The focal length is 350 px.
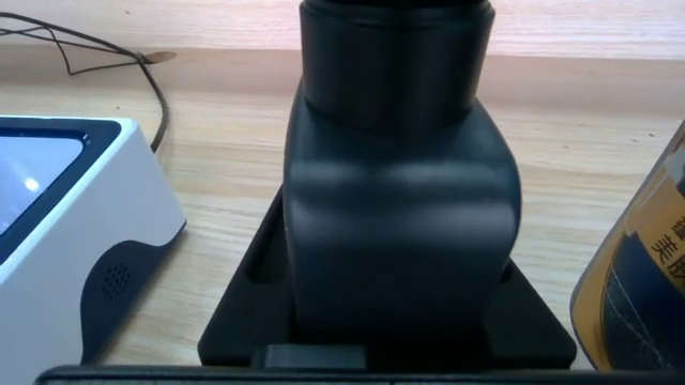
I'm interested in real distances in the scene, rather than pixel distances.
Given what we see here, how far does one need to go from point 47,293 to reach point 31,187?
41 mm

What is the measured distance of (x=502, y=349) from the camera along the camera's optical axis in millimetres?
67

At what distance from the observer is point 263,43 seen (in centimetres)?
42.1

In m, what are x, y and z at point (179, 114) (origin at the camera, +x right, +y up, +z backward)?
(-0.146, 0.069, -0.312)

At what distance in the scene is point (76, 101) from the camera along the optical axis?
346 millimetres

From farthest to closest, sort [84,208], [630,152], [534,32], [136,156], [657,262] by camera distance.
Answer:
[534,32] > [630,152] > [136,156] > [84,208] > [657,262]

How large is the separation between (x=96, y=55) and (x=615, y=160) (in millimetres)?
556

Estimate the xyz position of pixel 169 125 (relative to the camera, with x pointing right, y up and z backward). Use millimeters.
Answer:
(-148, 57, -299)

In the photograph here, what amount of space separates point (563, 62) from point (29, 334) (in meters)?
0.423

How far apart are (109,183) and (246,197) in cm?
8.4

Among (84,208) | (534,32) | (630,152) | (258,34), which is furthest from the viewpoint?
(258,34)

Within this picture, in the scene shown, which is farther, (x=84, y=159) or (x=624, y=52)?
(x=624, y=52)

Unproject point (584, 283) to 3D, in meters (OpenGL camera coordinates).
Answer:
(0.077, -0.029, -0.112)

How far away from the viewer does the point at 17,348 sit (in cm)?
10.4

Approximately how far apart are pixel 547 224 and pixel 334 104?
0.571 ft

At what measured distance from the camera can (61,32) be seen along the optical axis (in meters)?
0.453

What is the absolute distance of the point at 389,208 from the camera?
0.054 meters

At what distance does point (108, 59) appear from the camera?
1.419 feet

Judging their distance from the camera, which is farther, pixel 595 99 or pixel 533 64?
pixel 533 64

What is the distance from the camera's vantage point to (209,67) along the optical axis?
0.396 meters

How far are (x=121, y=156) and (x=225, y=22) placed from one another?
1.088 feet

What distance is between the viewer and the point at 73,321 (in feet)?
0.401

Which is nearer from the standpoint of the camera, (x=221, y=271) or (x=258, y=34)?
(x=221, y=271)
